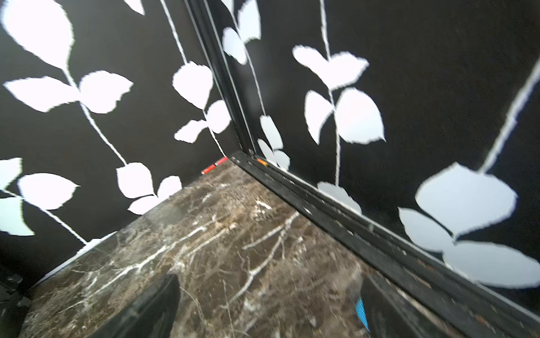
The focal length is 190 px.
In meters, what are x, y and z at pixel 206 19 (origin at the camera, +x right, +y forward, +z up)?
(-0.132, 0.415, 0.317)

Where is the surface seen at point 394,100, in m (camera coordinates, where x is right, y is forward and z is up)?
(0.147, 0.218, 0.079)

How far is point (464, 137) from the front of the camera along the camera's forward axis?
7.32 inches

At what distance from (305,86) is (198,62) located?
11.51 inches

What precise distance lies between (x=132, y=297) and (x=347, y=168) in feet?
1.366

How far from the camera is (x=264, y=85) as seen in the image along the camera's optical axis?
15.55 inches

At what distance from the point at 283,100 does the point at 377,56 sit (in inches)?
7.41

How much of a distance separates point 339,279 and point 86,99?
1.726 ft

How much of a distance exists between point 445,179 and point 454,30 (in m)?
0.142

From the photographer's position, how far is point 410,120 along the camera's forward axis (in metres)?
0.216

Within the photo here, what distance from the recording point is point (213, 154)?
55.8 cm

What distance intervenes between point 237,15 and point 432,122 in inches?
13.81

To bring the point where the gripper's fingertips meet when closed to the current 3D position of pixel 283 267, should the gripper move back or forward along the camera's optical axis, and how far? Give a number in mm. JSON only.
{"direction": "forward", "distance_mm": 189}

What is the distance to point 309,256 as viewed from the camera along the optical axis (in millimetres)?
286

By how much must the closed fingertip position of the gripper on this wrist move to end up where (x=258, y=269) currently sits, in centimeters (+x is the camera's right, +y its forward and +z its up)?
(-1.5, 19.8, -8.7)

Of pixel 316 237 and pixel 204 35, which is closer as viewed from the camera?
pixel 316 237

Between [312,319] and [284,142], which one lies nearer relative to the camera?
[312,319]

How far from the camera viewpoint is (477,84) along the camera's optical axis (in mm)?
162

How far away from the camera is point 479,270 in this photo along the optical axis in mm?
240

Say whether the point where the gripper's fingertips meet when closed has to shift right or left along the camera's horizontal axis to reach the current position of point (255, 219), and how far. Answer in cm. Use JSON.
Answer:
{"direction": "left", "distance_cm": 2.3}

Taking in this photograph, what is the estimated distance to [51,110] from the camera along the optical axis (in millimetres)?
337

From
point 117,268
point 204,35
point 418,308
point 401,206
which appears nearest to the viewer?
point 418,308

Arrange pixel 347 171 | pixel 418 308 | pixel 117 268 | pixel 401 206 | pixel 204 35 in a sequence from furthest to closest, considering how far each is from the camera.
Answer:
pixel 204 35 > pixel 117 268 > pixel 347 171 > pixel 401 206 > pixel 418 308

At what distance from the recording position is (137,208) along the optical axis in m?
0.484

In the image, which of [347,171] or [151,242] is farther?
[151,242]

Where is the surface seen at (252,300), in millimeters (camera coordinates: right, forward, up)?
(-20, 264, -164)

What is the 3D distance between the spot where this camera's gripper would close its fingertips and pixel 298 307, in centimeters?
18.8
